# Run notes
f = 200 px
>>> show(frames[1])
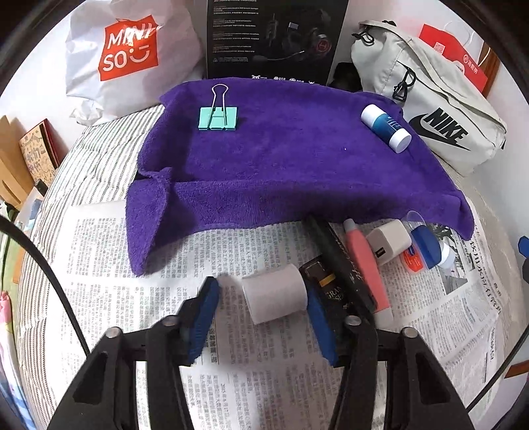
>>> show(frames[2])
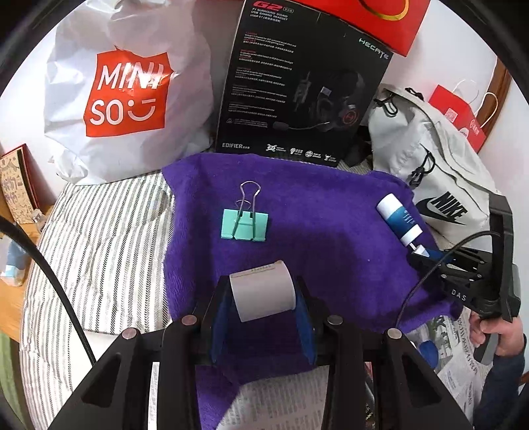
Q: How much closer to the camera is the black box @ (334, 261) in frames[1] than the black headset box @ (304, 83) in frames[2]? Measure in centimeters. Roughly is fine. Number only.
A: 8
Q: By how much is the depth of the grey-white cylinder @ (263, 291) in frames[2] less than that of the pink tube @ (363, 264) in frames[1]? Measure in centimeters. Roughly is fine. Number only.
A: 3
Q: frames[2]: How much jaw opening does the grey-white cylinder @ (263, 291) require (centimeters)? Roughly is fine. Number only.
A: 3
